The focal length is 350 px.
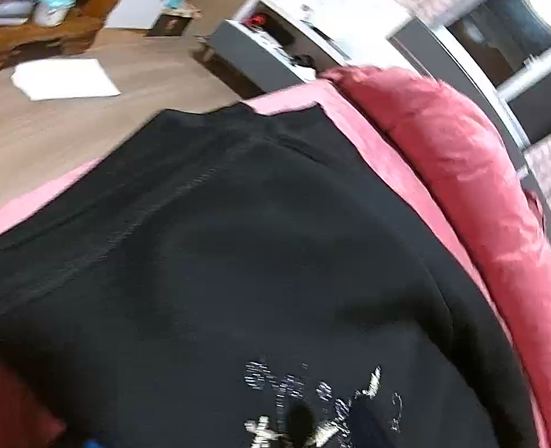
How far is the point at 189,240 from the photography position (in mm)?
144

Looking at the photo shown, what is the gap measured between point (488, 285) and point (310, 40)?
4.573ft

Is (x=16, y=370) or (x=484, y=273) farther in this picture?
(x=484, y=273)

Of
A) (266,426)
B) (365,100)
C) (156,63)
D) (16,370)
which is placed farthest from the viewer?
(156,63)

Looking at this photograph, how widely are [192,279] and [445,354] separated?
216 millimetres

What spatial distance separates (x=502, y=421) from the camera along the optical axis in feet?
0.86

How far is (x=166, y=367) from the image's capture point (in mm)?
105

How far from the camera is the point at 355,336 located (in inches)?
6.94

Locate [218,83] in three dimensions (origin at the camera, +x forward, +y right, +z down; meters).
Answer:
(1.506, -0.242, -0.665)

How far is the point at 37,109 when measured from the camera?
73.5cm

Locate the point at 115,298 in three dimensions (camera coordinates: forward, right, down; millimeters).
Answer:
(108, -55, 24)

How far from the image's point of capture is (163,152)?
0.569 feet

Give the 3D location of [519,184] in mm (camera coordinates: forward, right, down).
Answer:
(652, 558, -126)

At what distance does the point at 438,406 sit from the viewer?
199 millimetres

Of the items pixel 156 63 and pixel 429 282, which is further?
pixel 156 63

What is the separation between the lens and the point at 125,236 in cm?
12.7

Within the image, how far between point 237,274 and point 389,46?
175.0 centimetres

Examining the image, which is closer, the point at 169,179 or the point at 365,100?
the point at 169,179

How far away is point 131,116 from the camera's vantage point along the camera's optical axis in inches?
38.12

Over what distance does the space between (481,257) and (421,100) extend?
323mm

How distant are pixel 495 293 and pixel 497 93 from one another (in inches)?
62.22

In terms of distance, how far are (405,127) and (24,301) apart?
63.7 centimetres

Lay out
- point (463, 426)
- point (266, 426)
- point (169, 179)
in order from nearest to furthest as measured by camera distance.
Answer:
point (266, 426)
point (169, 179)
point (463, 426)
